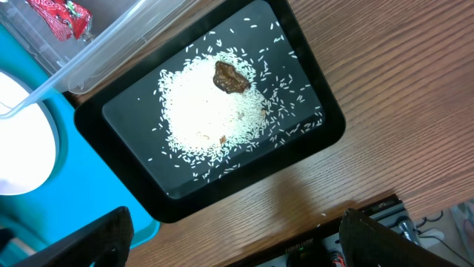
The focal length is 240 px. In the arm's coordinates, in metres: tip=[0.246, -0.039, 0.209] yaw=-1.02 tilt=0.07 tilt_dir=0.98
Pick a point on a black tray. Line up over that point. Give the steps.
Black tray: at (115, 122)
Where the gripper would land: (241, 99)
Error right in the picture ~ -0.166 m
Error up in the picture ~ -0.034 m
Picture right, in the arm's axes = (cos(yaw), sin(yaw)) = (cos(-1.02), sin(-1.02)) = (0.523, -0.852)
Picture up, in the arm's axes = (-sin(yaw), cos(yaw)) = (0.852, 0.523)
Move = error right * picture right + error up * picture up = -0.166 * (0.523, -0.852) + (-0.034) * (0.852, 0.523) = (-0.116, 0.124) m
Target = tip + move = (0.246, -0.039) + (-0.116, 0.124) = (0.130, 0.085) m
Distance to move = sqrt((-0.116)**2 + 0.124**2) = 0.170 m
Already lined up (within 0.02 m)? 0.170 >= 0.02, so no
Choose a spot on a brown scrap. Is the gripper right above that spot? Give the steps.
Brown scrap: at (229, 81)
Where the gripper would land: (241, 99)
Error right in the picture ~ -0.014 m
Error up in the picture ~ 0.023 m
Picture right, in the arm's axes = (cos(yaw), sin(yaw)) = (cos(-1.02), sin(-1.02)) = (0.523, -0.852)
Picture up, in the arm's axes = (-sin(yaw), cos(yaw)) = (0.852, 0.523)
Move = error right * picture right + error up * picture up = -0.014 * (0.523, -0.852) + 0.023 * (0.852, 0.523) = (0.012, 0.024) m
Target = tip + move = (0.246, -0.039) + (0.012, 0.024) = (0.258, -0.015) m
Distance to move = sqrt(0.012**2 + 0.024**2) = 0.027 m
Lined up (within 0.02 m)? 0.027 >= 0.02, so no
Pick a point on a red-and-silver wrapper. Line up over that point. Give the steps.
Red-and-silver wrapper: at (67, 17)
Where the gripper would land: (241, 99)
Error right in the picture ~ -0.168 m
Error up in the picture ~ 0.088 m
Picture right, in the arm's axes = (cos(yaw), sin(yaw)) = (cos(-1.02), sin(-1.02)) = (0.523, -0.852)
Picture up, in the arm's axes = (-sin(yaw), cos(yaw)) = (0.852, 0.523)
Move = error right * picture right + error up * picture up = -0.168 * (0.523, -0.852) + 0.088 * (0.852, 0.523) = (-0.013, 0.189) m
Target = tip + move = (0.246, -0.039) + (-0.013, 0.189) = (0.233, 0.150) m
Distance to move = sqrt((-0.013)**2 + 0.189**2) = 0.189 m
Already lined up (within 0.02 m)? 0.189 >= 0.02, so no
